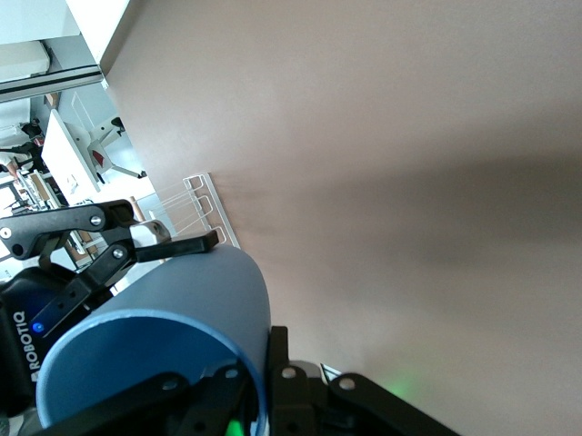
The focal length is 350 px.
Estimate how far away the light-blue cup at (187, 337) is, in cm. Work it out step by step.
Actual size ≈ 6.9 cm
Opposite edges: (66, 333), (267, 341)
Size in pixels = √((267 - 66)² + (341 - 333)²) = 201 px
Depth = focal length × actual size / size in pixels = 350 × 6.9 / 201 = 12.0 cm
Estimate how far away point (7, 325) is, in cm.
23.1
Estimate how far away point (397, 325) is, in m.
0.599
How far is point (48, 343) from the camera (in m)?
0.233
